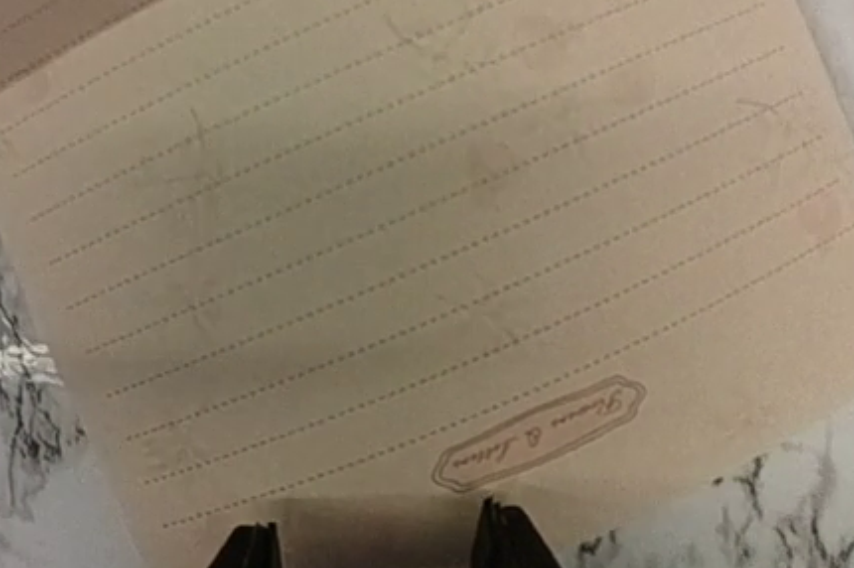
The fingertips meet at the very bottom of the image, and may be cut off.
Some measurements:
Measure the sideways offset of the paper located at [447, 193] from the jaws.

From here, 1.3 centimetres to the right.

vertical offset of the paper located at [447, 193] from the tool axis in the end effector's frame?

It's 4.4 centimetres up in the gripper's frame.

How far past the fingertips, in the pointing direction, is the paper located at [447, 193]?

3.3 centimetres or so.

